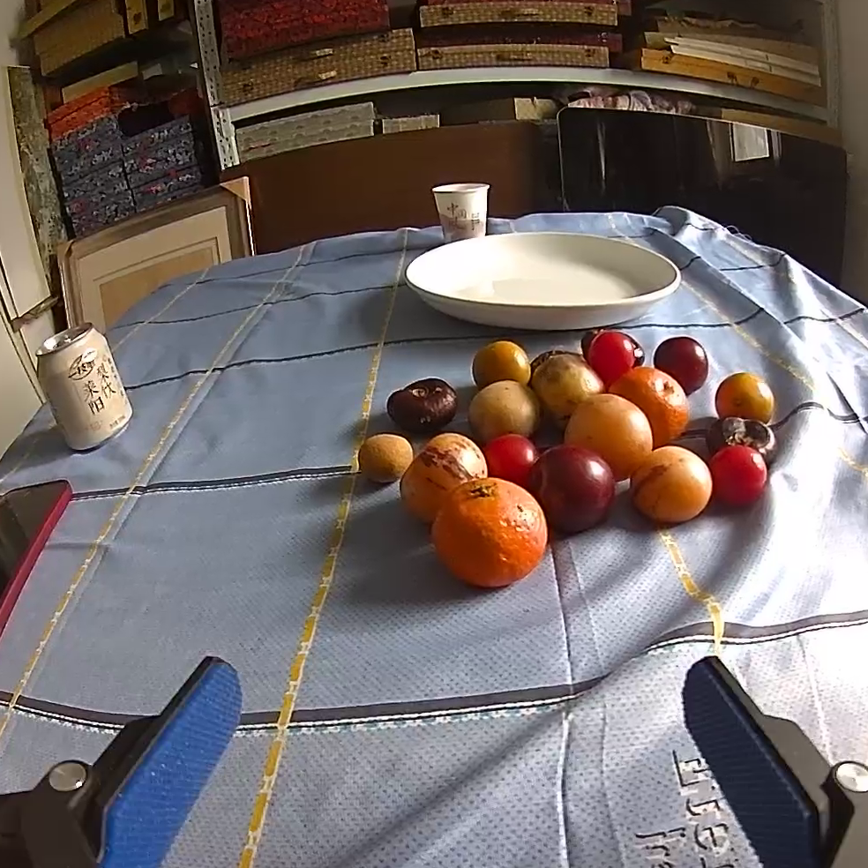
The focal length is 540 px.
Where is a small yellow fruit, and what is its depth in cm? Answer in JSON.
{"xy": [501, 362], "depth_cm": 32.7}
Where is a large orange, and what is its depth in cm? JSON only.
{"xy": [490, 532], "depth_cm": 20.7}
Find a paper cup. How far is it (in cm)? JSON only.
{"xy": [461, 212], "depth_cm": 61.2}
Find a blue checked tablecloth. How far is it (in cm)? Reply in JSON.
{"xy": [257, 479], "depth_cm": 30.7}
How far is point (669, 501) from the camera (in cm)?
23.8
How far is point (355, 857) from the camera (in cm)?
12.5
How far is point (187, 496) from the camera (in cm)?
30.1
